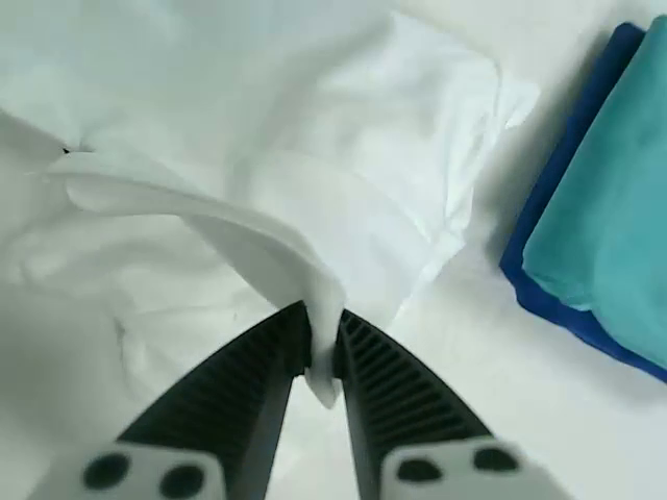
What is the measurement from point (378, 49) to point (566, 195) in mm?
104

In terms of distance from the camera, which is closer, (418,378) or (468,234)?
(418,378)

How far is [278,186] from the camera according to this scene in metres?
0.213

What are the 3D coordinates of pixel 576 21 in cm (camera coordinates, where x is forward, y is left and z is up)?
(21.9, -10.8, 10.6)

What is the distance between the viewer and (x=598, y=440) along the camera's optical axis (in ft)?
0.869

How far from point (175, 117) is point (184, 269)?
7.1 centimetres

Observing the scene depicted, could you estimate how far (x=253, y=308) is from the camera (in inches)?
9.16

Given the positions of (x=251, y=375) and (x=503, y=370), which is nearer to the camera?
(x=251, y=375)

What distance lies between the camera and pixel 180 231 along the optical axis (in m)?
0.222

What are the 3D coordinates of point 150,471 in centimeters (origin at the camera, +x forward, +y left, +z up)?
(7.1, 2.9, -3.3)

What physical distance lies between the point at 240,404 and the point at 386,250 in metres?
0.138

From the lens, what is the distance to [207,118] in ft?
0.711

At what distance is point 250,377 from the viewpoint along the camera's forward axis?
101mm

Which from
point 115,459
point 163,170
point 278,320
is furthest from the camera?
point 163,170

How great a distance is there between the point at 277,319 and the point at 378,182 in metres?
0.110

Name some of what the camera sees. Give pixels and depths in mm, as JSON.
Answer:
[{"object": "white shirt", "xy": [313, 156], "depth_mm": 214}]

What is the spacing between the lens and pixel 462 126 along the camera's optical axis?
21.7 cm

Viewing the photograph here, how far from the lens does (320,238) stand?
0.706 ft
